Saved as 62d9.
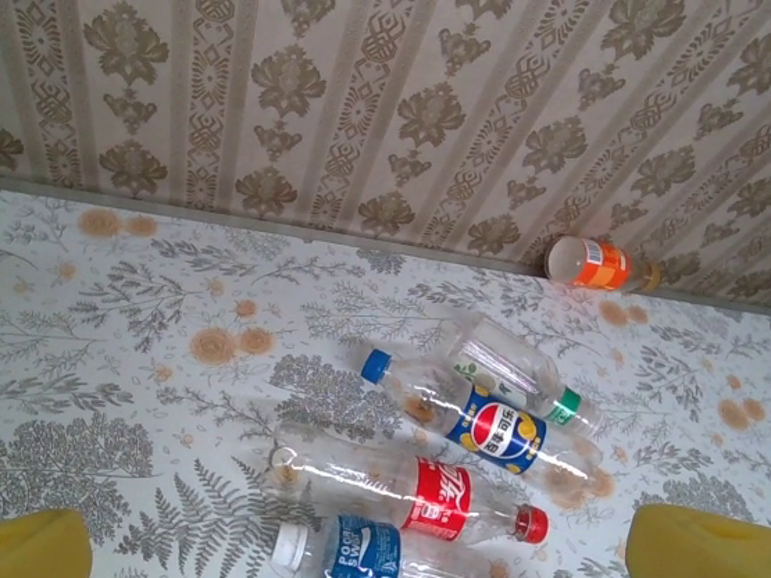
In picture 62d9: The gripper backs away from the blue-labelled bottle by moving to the left.
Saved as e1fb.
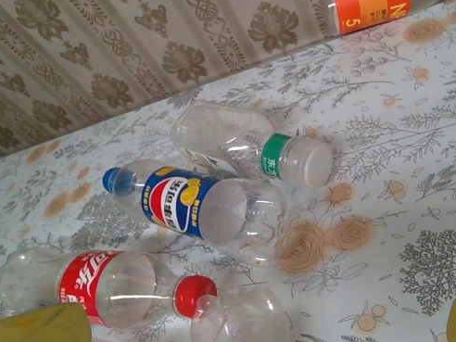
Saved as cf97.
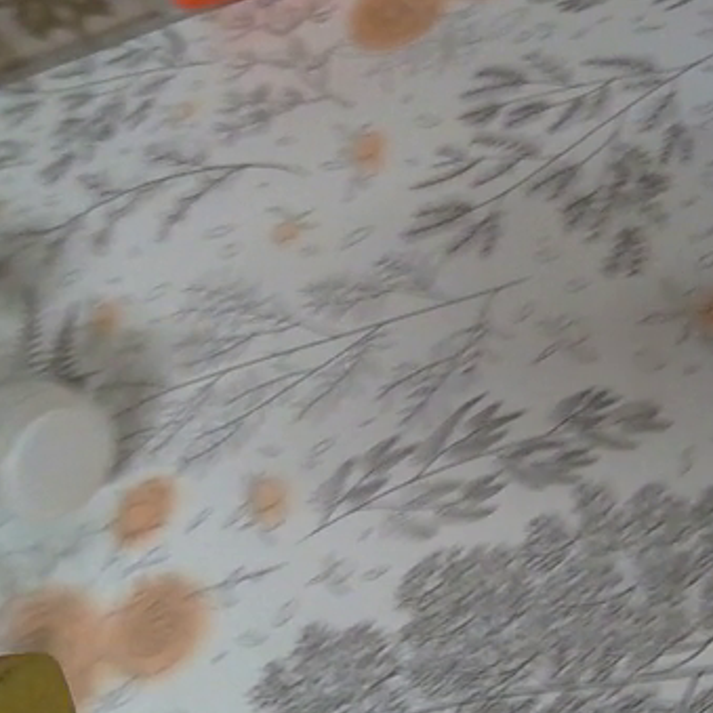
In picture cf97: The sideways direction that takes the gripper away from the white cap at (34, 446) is right.
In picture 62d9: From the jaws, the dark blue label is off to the right as seen in the photo.
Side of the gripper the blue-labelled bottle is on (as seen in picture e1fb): left
